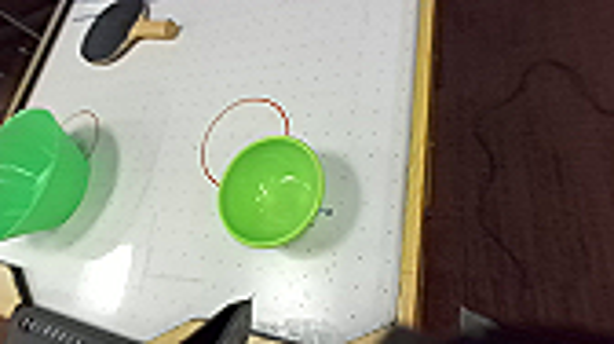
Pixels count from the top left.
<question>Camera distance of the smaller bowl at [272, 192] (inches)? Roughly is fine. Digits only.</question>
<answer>14</answer>
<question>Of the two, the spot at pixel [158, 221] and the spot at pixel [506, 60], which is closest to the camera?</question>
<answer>spot at pixel [158, 221]</answer>
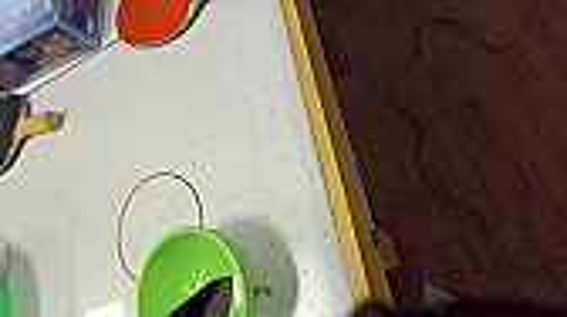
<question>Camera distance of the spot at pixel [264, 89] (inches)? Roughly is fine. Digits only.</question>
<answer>12</answer>
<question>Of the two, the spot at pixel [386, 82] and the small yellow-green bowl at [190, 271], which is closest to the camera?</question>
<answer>small yellow-green bowl at [190, 271]</answer>
